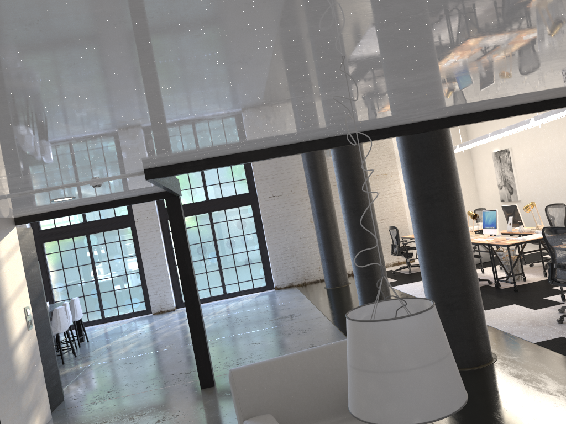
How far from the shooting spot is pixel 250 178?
1234 centimetres

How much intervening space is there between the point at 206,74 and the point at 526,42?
4.55ft

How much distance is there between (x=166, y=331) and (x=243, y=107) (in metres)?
7.82

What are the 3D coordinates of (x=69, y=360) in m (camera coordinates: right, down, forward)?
(-3.65, 2.41, 8.40)

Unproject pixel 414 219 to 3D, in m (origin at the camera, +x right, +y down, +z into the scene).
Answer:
(1.30, 0.00, 4.84)

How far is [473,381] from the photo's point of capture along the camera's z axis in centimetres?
433

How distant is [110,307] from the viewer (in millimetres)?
12019

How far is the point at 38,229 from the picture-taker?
11831 mm

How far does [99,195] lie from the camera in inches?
189

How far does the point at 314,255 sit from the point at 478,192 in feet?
14.9

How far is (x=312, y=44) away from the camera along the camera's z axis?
5.31ft

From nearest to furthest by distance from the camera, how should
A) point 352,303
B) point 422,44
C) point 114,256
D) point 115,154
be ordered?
point 422,44 → point 115,154 → point 352,303 → point 114,256

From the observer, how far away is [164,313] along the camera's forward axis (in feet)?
38.5

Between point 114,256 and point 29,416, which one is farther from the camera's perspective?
point 114,256

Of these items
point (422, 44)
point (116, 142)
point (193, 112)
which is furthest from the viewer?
point (116, 142)

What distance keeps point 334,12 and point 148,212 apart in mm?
10983

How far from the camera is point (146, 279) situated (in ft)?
38.7

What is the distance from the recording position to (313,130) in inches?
132

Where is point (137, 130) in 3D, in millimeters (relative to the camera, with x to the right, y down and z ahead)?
(-702, -434, 2371)

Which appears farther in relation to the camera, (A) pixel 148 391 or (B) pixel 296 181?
(B) pixel 296 181

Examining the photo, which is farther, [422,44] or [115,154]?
[115,154]

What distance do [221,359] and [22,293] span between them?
263cm

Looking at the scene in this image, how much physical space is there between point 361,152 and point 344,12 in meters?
6.51
